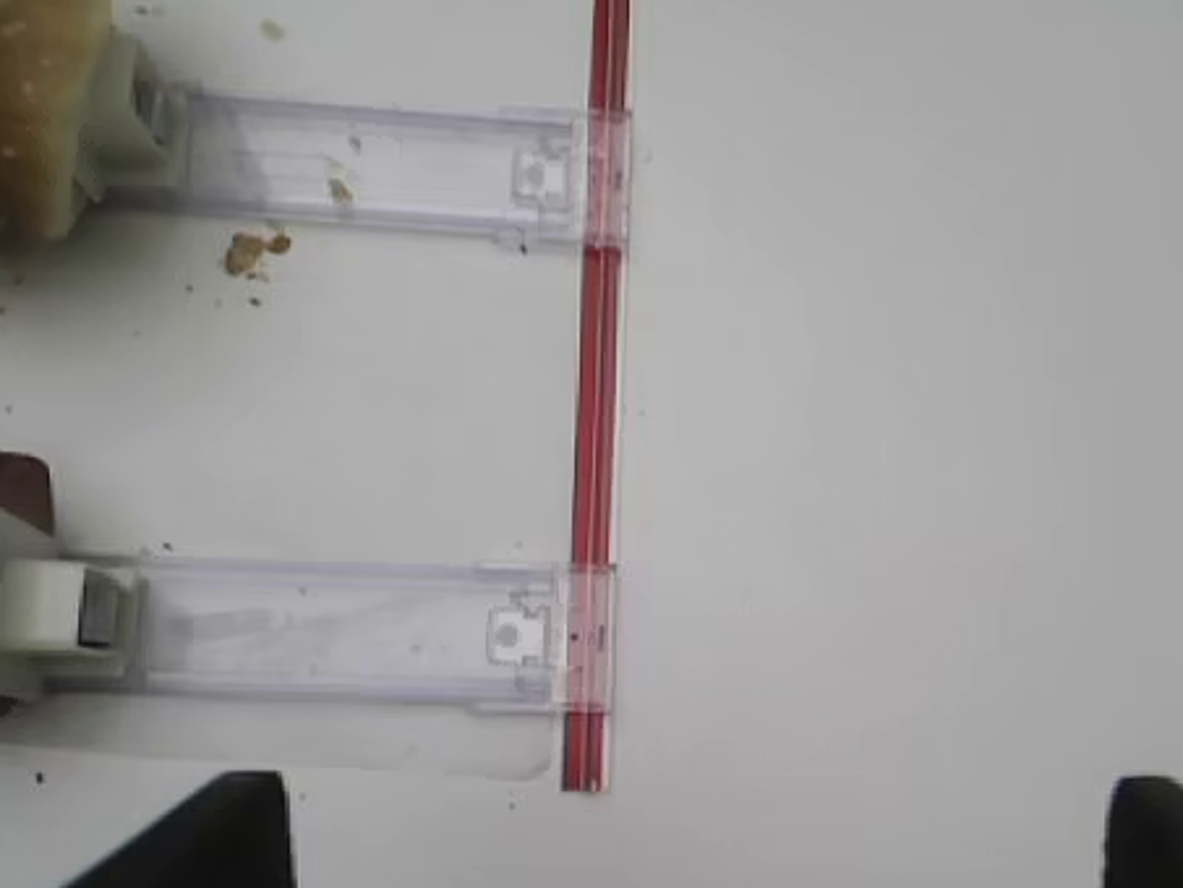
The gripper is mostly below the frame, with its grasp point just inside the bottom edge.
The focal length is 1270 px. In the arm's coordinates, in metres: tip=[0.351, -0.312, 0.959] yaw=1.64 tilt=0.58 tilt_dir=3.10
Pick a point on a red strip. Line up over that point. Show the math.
Red strip: pixel (609, 32)
Going straight down, the gripper lands at: (629, 815)
Gap right in the picture ≈ -0.011 m
Gap up in the picture ≈ 0.217 m
Picture right, in the arm's axes = (cos(yaw), sin(yaw)) = (cos(1.64), sin(1.64)) = (-0.069, 0.998)
Picture up, in the arm's axes = (-sin(yaw), cos(yaw)) = (-0.998, -0.069)
Move = gap right × picture right + gap up × picture up = -0.011 × (-0.069, 0.998) + 0.217 × (-0.998, -0.069) = (-0.216, -0.026) m
New position = tip + move = (0.351, -0.312) + (-0.216, -0.026) = (0.135, -0.338) m
Distance to move = √((-0.216)² + (-0.026)²) = 0.218 m
Lined up already (within 0.02 m)? 0.218 ≥ 0.02, so no
